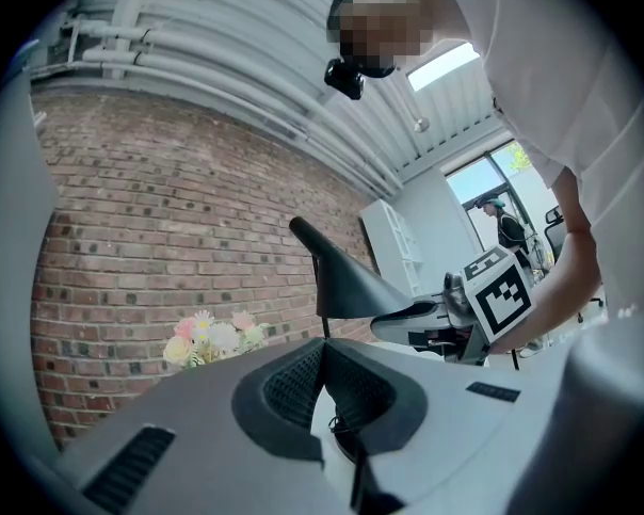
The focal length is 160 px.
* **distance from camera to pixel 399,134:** 6 feet.
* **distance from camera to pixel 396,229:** 5 feet.
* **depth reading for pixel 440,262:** 7 feet.
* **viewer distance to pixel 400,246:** 5 feet.
